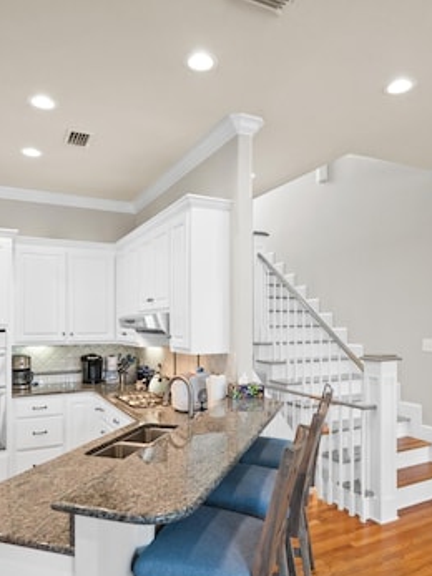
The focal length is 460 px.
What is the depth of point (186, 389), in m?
3.393
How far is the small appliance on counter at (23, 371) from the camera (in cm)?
492.6
